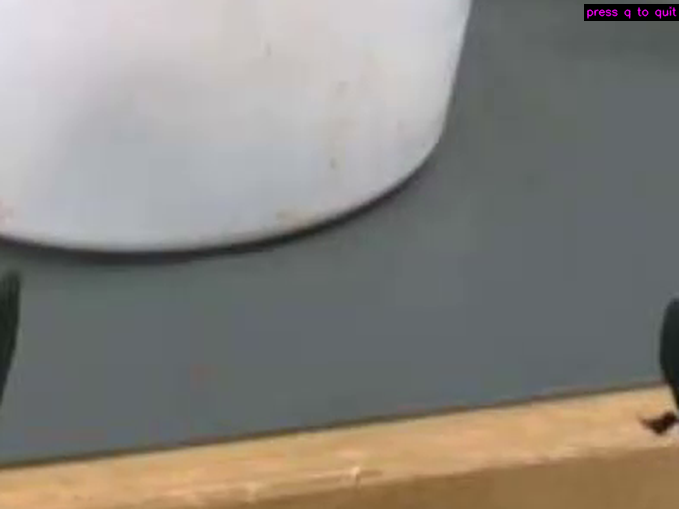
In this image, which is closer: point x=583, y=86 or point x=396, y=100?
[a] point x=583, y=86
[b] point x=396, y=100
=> b
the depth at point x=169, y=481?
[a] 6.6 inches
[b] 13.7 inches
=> a
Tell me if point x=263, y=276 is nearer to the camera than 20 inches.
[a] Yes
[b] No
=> a
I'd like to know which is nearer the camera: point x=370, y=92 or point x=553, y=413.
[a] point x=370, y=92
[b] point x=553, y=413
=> b
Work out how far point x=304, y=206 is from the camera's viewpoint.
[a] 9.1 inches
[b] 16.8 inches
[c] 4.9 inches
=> a
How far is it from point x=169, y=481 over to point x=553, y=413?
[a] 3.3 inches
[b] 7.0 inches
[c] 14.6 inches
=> a
